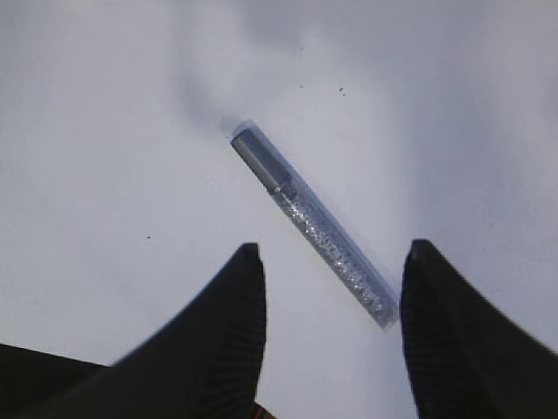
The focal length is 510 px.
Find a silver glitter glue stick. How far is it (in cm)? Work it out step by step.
Position in the image: (315, 227)
Opposite edges: (229, 118), (397, 320)
Size in the image = sqrt((397 - 229)**2 + (320 - 118)**2) = 263 px
Actual size ~ 13.8 cm
Distance = focal length * actual size / size in the image = 510 * 13.8 / 263 = 26.8 cm
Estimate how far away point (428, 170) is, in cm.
25.9
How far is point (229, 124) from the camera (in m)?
0.248
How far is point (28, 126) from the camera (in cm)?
24.3
